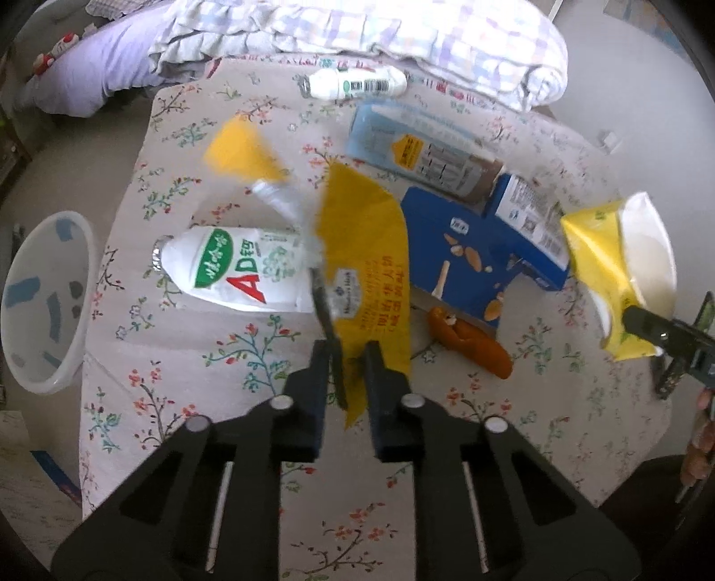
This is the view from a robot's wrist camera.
Say the depth of the white pouch located at column 233, row 268. I need it in mm. Answer: About 140 millimeters
Which one is closer to the lens, the yellow wrapper located at column 367, row 250 or the small white bottle located at column 358, row 83, in this image? Answer: The yellow wrapper
In this picture, how far from the camera is the surface at column 224, row 380? I need it in mm. Answer: About 136 millimeters
Next, the distance between the white pouch located at column 233, row 268 and the small white bottle located at column 358, row 83. I need it in mm. Answer: About 224 millimeters
Guess how far the surface at column 238, row 209 is from the lens. I need it in mm. Answer: About 180 millimeters
Distance of the surface at column 366, row 485 from the lens? I need it in mm. Answer: About 123 millimeters
Please determine how far apart the surface at column 238, row 209 and the yellow wrapper located at column 367, row 250 are. I need it in mm. Answer: About 108 millimeters
